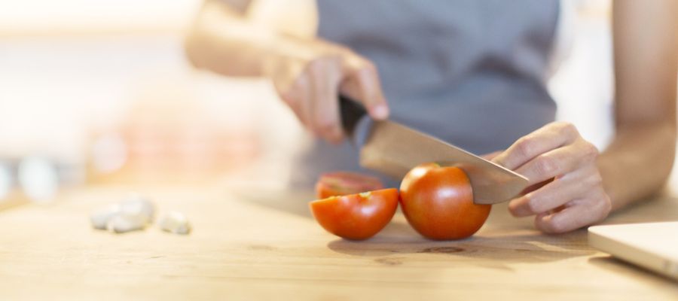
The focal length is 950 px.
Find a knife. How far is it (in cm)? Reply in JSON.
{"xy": [422, 149], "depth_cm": 86.7}
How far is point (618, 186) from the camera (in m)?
0.900
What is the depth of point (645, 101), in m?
1.022
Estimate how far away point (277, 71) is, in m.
1.021
